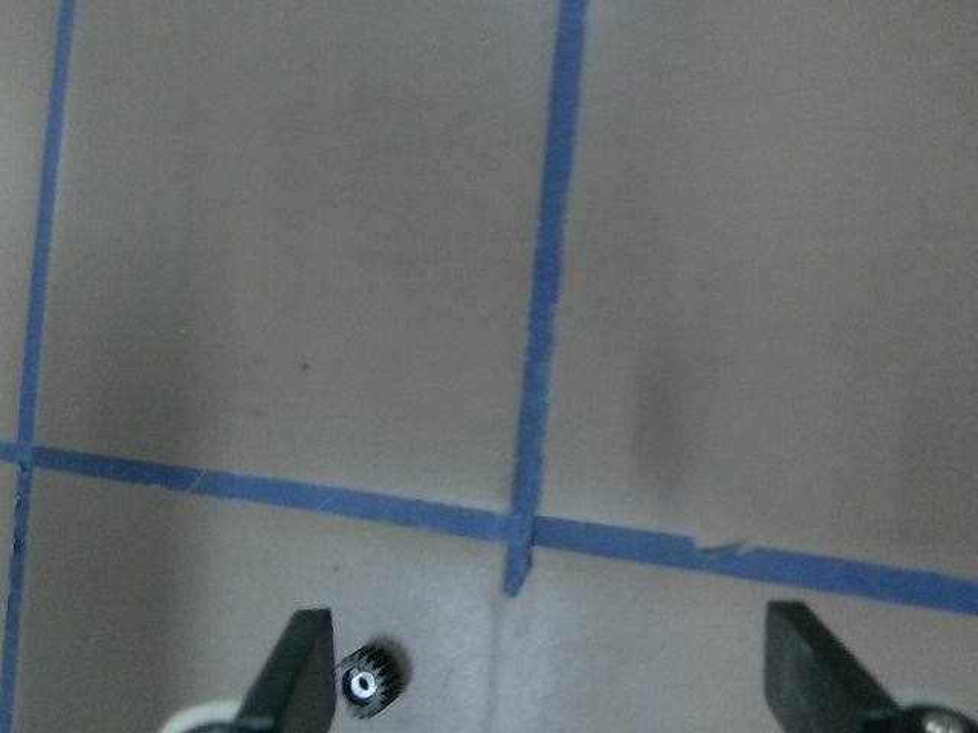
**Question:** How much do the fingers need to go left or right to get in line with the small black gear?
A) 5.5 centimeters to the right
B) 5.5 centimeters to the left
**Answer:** B) 5.5 centimeters to the left

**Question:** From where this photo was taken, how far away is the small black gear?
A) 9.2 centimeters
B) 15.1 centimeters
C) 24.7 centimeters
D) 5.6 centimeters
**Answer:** C) 24.7 centimeters

